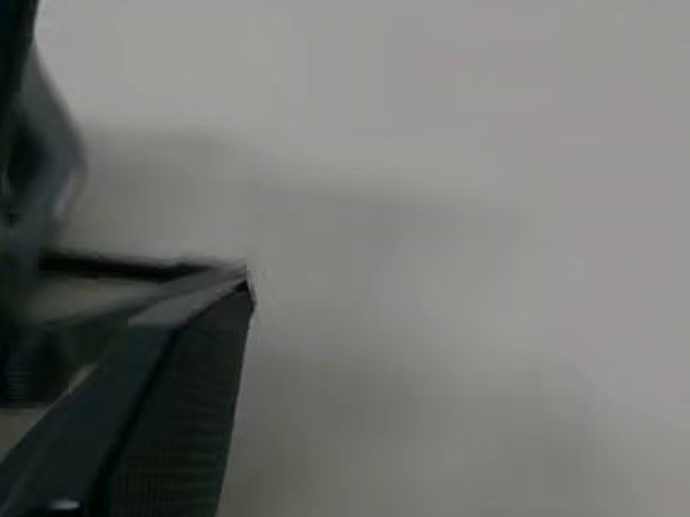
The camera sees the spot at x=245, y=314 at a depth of 4 in.
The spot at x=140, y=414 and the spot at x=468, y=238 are 7 in apart.
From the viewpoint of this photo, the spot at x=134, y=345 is 3 in away.
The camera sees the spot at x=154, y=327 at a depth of 3 in.
